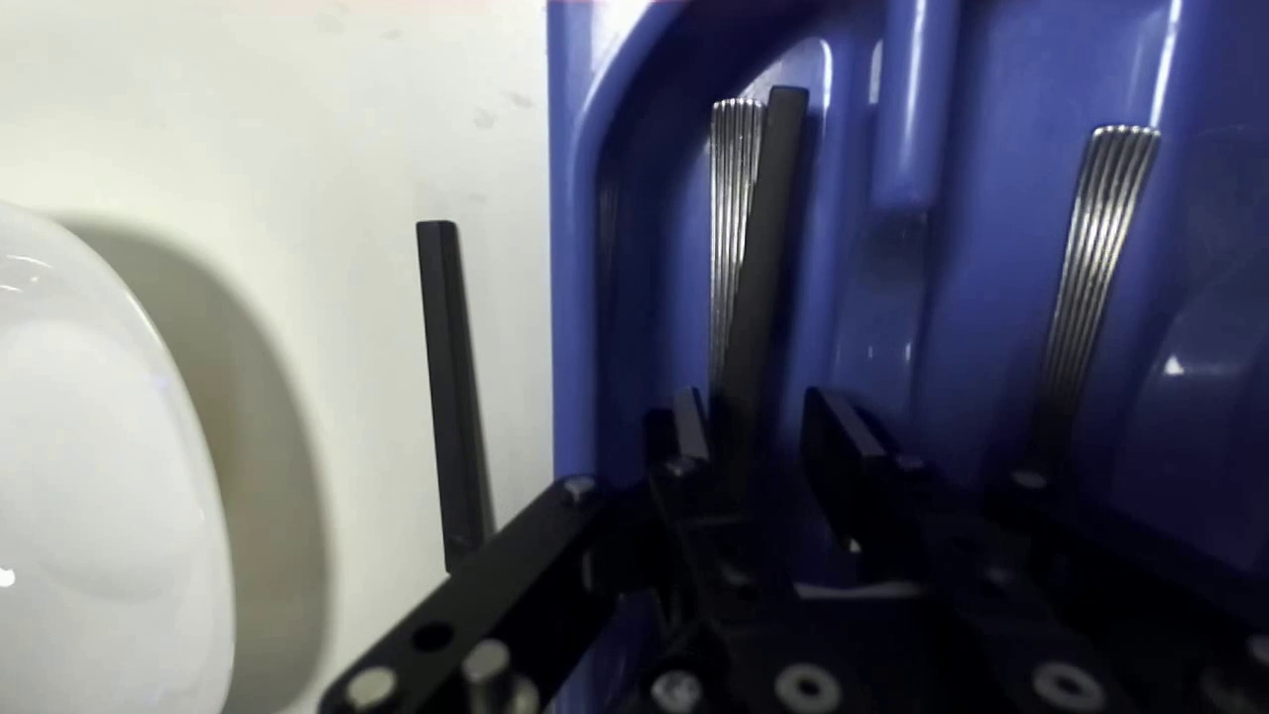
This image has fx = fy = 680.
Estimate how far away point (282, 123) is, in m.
0.215
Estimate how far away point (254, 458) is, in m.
0.248
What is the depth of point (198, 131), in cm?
22.5
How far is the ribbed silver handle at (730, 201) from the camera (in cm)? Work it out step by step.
Physical span ≈ 7.0 cm
Opposite edges: (715, 378), (739, 99)
Span in pixels = √((739 − 715)² + (378 − 99)²) = 280 px
Distance = focal length × physical span ÷ span in pixels = 680 × 7.0 ÷ 280 = 17.0 cm
